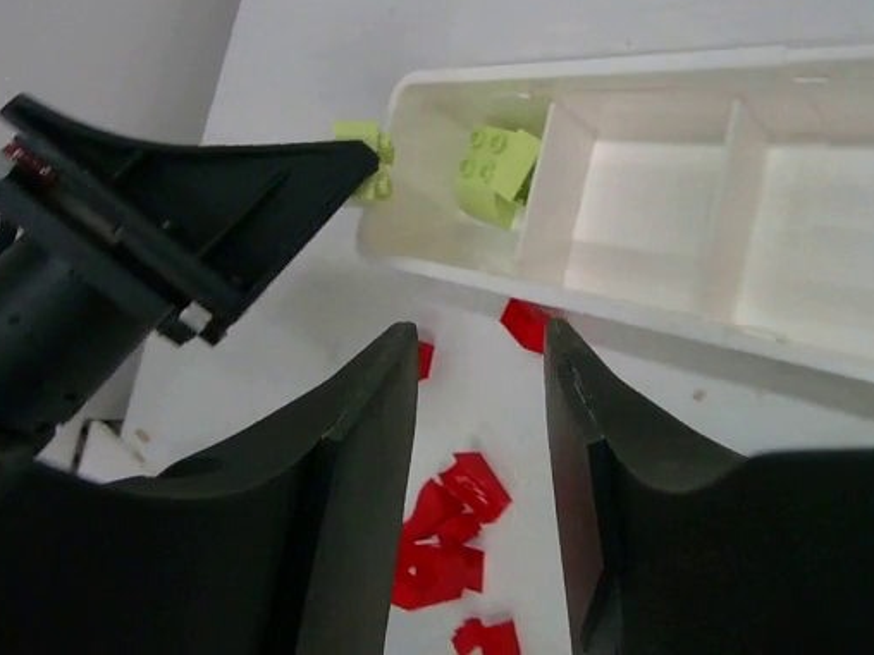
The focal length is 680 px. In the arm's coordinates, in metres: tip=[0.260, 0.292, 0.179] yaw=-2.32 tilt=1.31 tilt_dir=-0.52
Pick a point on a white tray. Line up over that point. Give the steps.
White tray: at (831, 208)
Going straight down, the gripper lands at: (755, 399)
Gap right in the image ≈ 0.041 m
Gap up in the image ≈ 0.066 m
Image right, in the arm's axes = (cos(yaw), sin(yaw)) = (cos(-2.32), sin(-2.32)) = (-0.681, -0.732)
Image up, in the arm's axes = (-sin(yaw), cos(yaw)) = (0.732, -0.681)
Move = gap right × image right + gap up × image up = 0.041 × (-0.681, -0.732) + 0.066 × (0.732, -0.681) = (0.020, -0.075) m
New position = tip + move = (0.260, 0.292) + (0.020, -0.075) = (0.280, 0.217) m
Distance to move = √(0.020² + (-0.075)²) = 0.078 m
Lined up to begin with (within 0.02 m)? 0.078 ≥ 0.02, so no
